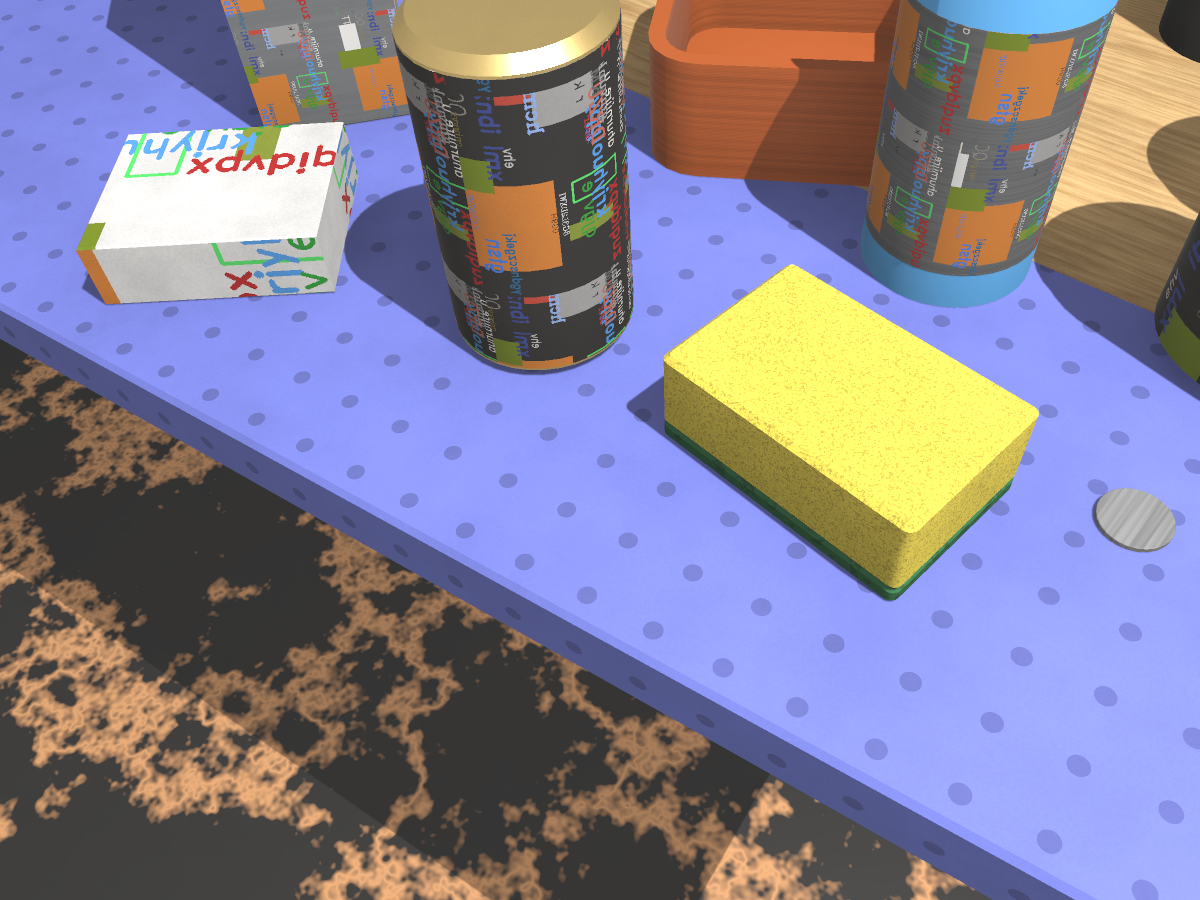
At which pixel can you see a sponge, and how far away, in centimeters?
(845, 426), 30.6 centimeters

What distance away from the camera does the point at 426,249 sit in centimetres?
42.6

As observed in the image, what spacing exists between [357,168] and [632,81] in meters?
0.133

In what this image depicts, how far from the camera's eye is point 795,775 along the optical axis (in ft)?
0.986

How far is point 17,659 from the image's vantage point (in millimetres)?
1070

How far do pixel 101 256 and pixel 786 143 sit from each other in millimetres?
266

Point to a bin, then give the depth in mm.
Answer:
(770,95), 411 mm

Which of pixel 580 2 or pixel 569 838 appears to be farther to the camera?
pixel 569 838

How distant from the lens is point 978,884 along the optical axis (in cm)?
28.3

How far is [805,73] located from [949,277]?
0.315 ft

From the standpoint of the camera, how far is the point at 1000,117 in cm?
32.7

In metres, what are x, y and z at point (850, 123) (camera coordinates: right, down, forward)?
(0.097, -0.127, 0.414)

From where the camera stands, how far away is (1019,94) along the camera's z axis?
320 mm

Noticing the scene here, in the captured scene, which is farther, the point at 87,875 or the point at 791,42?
the point at 87,875

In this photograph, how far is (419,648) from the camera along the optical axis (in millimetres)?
1052

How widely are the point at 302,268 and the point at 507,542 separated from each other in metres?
0.146

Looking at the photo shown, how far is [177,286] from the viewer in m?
0.408

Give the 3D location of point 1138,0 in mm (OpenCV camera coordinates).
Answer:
(259, -216, 513)

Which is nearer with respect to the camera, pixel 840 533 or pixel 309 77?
pixel 840 533
